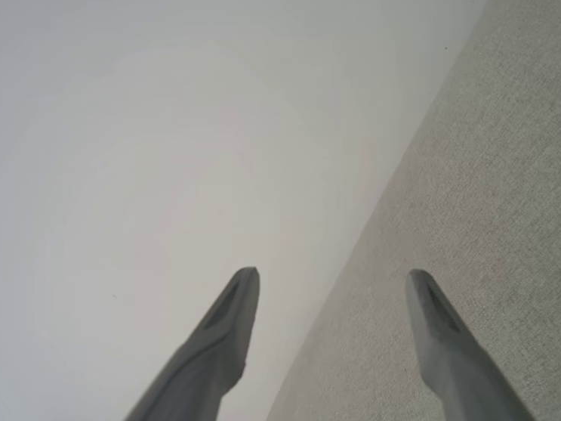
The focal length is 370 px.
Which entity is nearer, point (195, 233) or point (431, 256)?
point (431, 256)

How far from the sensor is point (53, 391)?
2.991 ft

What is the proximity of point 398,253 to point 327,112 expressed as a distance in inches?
10.58

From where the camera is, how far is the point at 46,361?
33.76 inches

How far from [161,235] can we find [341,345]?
37.7cm

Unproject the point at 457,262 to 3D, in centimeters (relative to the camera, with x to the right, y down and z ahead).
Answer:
(11.6, 3.4, 23.2)

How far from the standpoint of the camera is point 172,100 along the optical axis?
0.54 meters

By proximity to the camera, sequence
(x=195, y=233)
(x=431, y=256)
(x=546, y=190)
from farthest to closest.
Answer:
(x=195, y=233) > (x=431, y=256) > (x=546, y=190)

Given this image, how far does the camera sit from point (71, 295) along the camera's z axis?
744 mm

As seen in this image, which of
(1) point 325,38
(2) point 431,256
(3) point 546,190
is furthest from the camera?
(1) point 325,38

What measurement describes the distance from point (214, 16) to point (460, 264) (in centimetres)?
42.8

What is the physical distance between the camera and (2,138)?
585mm

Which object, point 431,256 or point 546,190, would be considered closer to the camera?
point 546,190

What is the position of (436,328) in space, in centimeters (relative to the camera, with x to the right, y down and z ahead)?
(3.6, 2.7, 8.2)

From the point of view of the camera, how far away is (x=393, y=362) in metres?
0.28

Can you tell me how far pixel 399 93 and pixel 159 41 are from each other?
32.6 centimetres

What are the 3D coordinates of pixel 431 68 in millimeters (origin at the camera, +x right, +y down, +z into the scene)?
(201, -190, 477)

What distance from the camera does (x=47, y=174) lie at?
0.61 meters

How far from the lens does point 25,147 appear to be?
0.59 metres

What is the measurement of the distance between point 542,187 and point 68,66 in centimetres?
57.5

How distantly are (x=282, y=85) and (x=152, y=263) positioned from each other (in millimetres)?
389

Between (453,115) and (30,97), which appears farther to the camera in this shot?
(30,97)

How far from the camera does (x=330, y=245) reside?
640 mm
